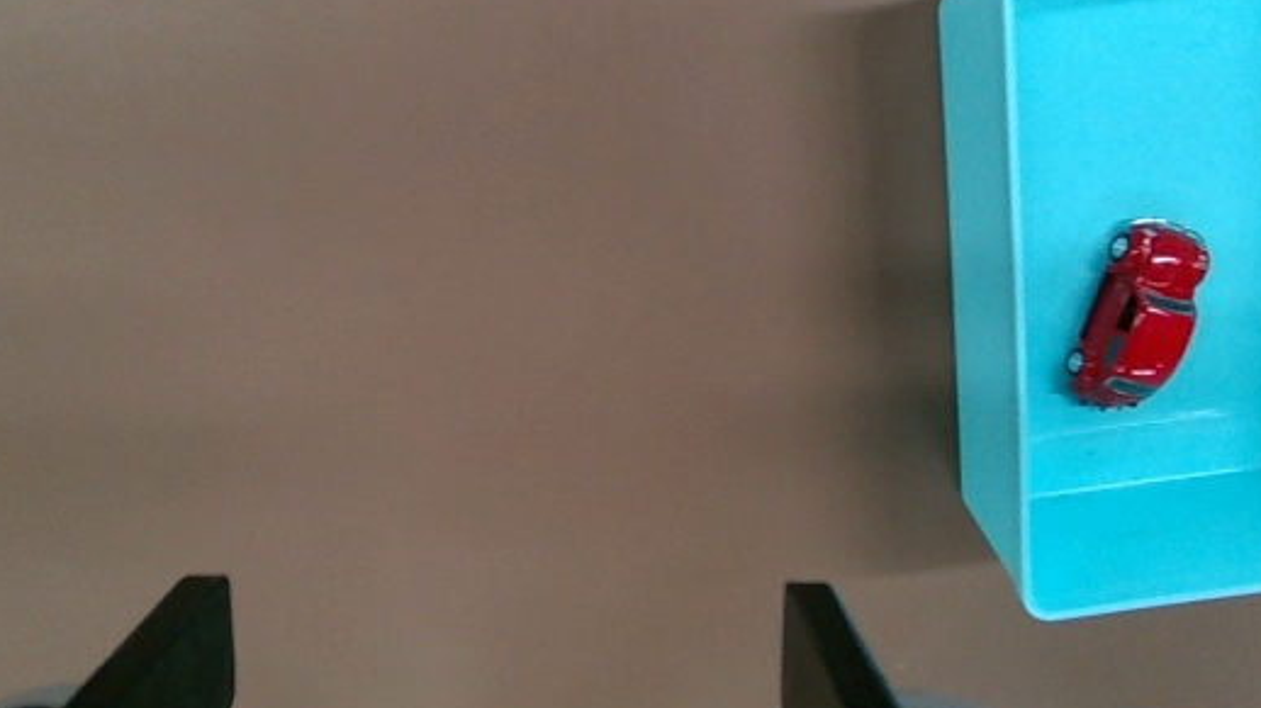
Input: What is the longest measurement of the glossy red toy?
Output: About 10.7 cm.
Input: i need the depth for the blue box
Output: About 50.3 cm.
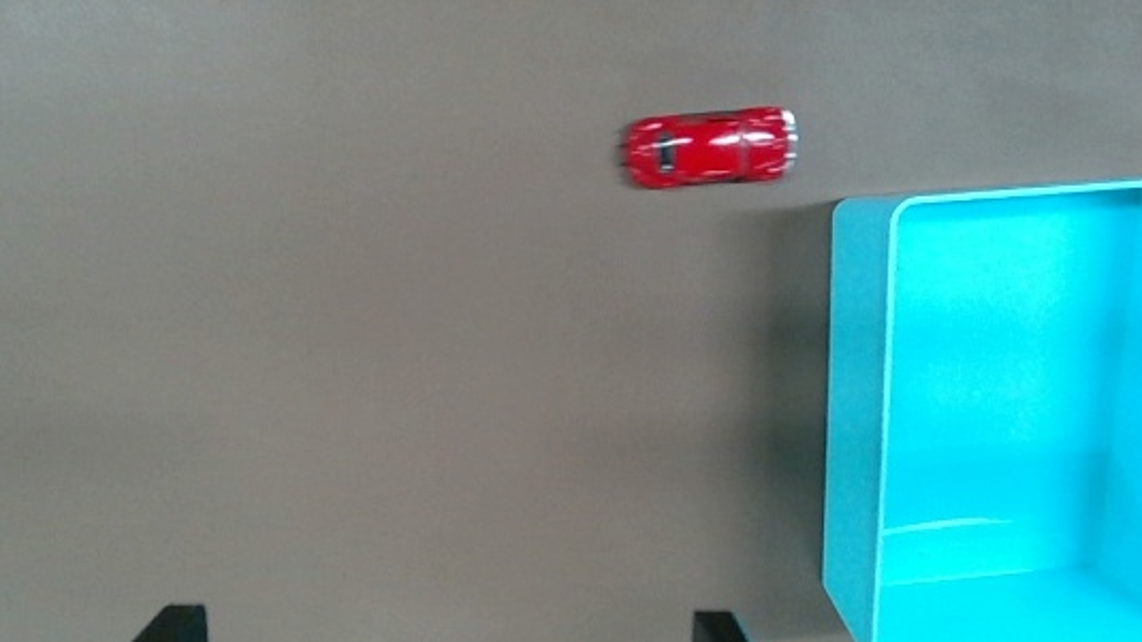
Input: i need the depth for the blue box
Output: About 60.9 cm.
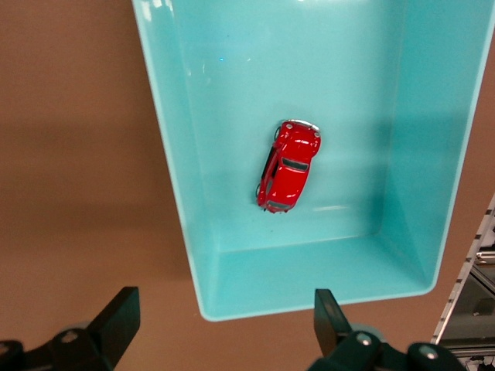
Input: i need the depth for the glossy red toy
Output: About 31.0 cm.
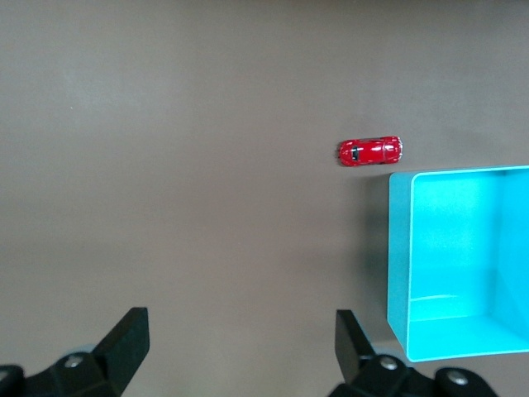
Input: i need the depth for the blue box
Output: About 62.2 cm.
